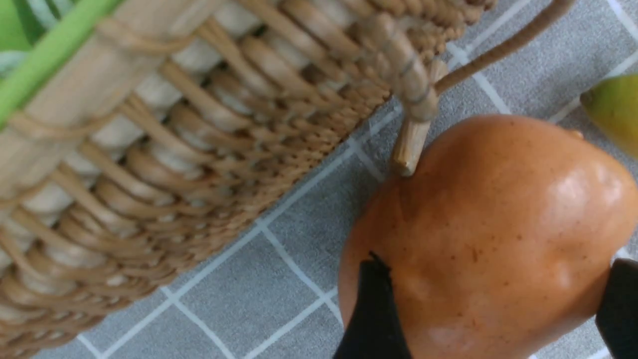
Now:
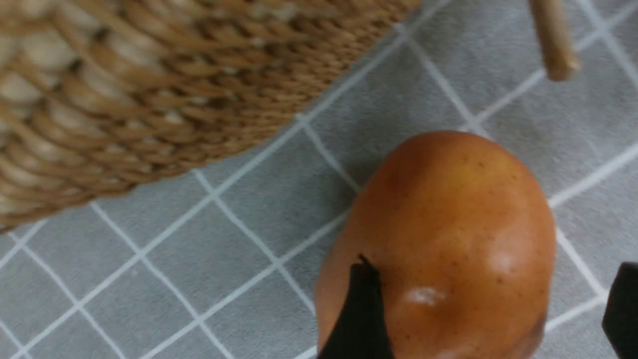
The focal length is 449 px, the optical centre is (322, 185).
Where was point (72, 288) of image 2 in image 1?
out of view
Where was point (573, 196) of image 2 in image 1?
hidden
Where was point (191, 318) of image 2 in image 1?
out of view
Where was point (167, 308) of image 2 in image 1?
out of view
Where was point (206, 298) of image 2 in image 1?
out of view
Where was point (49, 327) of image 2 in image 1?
out of view
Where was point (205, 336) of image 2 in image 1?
out of view
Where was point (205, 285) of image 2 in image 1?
out of view
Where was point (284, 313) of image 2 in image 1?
out of view
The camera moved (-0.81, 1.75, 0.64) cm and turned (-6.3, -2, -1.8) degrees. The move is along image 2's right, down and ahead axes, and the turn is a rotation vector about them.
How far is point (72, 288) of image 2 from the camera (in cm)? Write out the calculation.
Same point in image 1: out of view, so can't triangulate
Depth by eye ≈ 20.1 cm
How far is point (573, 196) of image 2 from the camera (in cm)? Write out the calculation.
Same point in image 1: hidden, so can't triangulate
Depth by eye ≈ 15.3 cm
